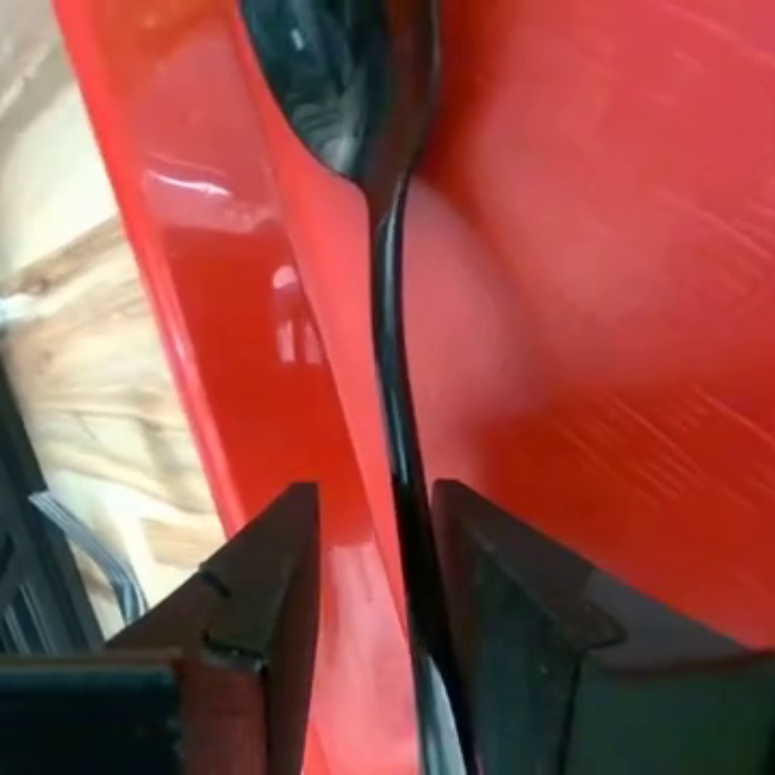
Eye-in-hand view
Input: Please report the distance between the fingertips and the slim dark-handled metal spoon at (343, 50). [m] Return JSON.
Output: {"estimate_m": 0.067}
